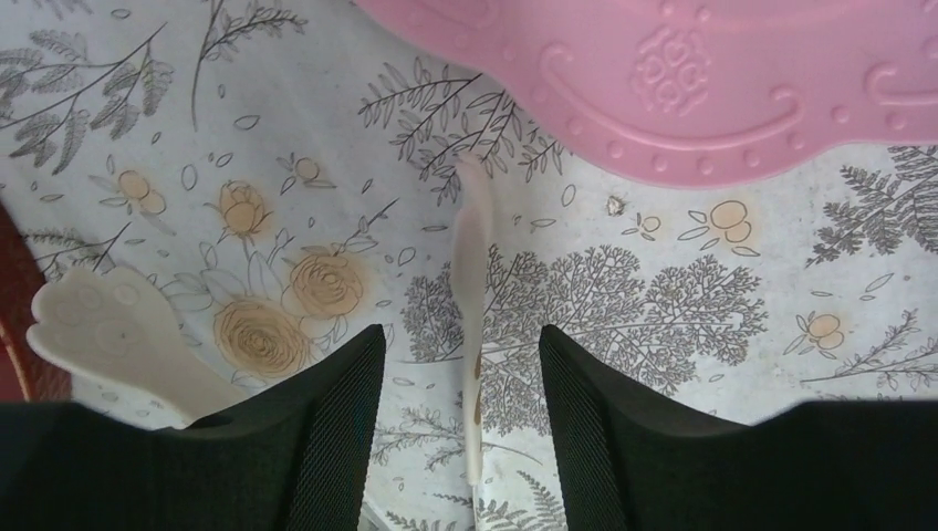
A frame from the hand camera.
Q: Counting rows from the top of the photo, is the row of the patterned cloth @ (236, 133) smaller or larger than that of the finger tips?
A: The row number is smaller for the patterned cloth @ (236, 133).
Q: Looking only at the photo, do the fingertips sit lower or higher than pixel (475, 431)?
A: In the photo, the fingertips appear higher than pixel (475, 431).
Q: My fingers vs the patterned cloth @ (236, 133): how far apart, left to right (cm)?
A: For the patterned cloth @ (236, 133): 7.4 cm to the left.
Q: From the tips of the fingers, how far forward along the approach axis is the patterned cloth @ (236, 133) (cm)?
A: Still 5.1 cm.
